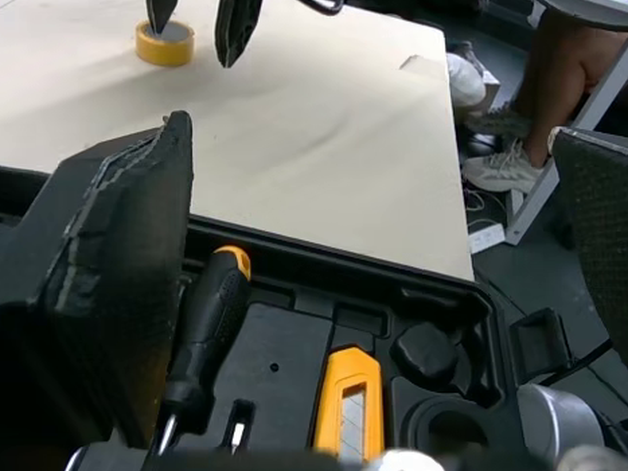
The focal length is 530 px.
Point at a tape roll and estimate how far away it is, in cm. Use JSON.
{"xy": [168, 47], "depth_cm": 40.7}
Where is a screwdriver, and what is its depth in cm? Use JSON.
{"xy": [213, 303], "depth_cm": 22.3}
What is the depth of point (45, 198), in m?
0.063
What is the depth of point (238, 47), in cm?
40.3
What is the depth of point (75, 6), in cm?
46.9
